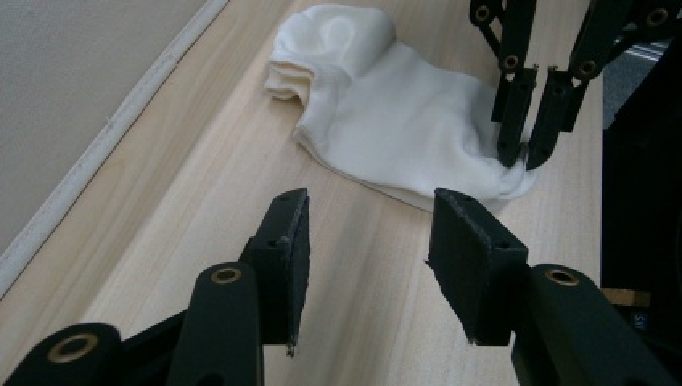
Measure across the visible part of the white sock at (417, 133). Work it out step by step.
Actual size ≈ 14.8 cm
Opposite edges: (277, 35), (510, 199)
Size in the image = √((510 − 277)² + (199 − 35)²) = 285 px
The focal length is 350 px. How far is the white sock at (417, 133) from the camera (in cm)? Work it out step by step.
Distance from the camera = focal length × actual size ÷ size in the image = 350 × 14.8 ÷ 285 = 18.2 cm
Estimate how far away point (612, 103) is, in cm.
87.7
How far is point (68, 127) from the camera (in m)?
0.153
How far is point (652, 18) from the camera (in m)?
0.122
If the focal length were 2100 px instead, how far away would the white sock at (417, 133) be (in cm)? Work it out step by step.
Distance from the camera = focal length × actual size ÷ size in the image = 2100 × 14.8 ÷ 285 = 109.1 cm
